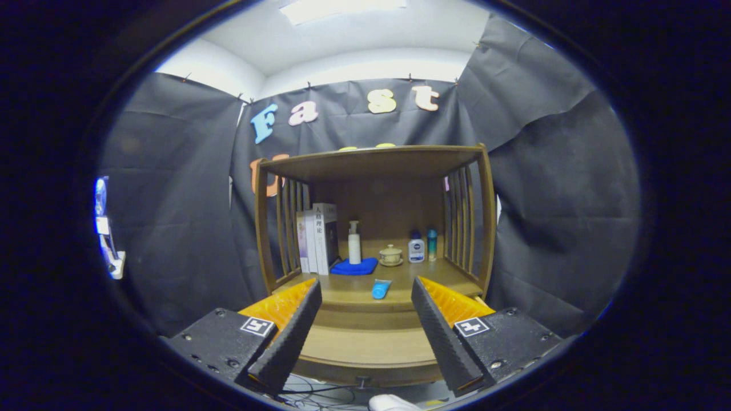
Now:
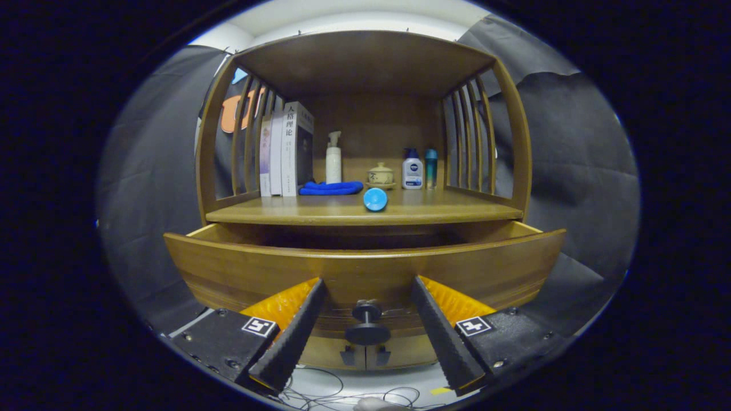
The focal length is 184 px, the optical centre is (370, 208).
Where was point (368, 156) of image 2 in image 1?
[380, 237]
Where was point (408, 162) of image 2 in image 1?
[412, 243]
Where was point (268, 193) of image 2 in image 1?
[307, 271]
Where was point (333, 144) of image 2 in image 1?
[353, 230]
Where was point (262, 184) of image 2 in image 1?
[302, 264]
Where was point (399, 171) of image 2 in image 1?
[405, 249]
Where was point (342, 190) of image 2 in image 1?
[361, 272]
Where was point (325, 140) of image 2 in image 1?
[346, 225]
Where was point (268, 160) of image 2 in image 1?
[305, 248]
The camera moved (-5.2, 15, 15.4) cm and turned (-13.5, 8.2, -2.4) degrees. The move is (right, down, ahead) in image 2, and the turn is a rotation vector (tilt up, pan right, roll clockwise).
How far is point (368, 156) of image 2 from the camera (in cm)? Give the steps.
Match in image 1: (380, 237)
Lens distortion: too large to triangulate
Depth by eye ≈ 56.1 cm
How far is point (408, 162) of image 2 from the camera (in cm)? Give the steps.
Match in image 1: (412, 243)
Lens distortion: too large to triangulate
Depth by eye ≈ 53.0 cm
